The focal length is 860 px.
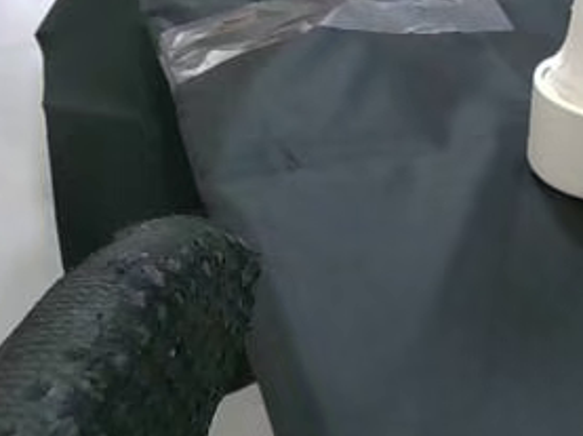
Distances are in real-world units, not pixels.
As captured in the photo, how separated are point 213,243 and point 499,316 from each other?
0.541ft

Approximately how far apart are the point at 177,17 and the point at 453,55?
14.1 centimetres

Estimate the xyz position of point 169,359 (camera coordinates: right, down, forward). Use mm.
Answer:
(-10, 13, 83)

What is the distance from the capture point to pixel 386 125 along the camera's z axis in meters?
0.341

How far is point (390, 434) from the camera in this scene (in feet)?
0.705

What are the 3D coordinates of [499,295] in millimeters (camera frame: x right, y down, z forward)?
(62, 24, 254)

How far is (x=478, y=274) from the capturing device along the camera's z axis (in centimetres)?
26.2

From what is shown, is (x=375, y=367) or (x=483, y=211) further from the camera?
(x=483, y=211)

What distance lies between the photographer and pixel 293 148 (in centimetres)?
32.9

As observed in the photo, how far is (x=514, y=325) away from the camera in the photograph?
0.243 meters

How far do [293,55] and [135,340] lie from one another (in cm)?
32.9

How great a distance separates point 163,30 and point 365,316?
0.232 metres

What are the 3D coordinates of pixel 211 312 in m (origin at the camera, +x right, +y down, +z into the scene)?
(-0.008, 0.010, 0.095)

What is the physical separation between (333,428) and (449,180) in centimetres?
11.7

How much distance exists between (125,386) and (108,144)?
2.071 feet

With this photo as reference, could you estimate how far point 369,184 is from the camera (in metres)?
0.307

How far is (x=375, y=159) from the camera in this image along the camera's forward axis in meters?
0.320

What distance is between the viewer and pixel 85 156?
0.703 meters

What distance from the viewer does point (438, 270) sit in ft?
0.870
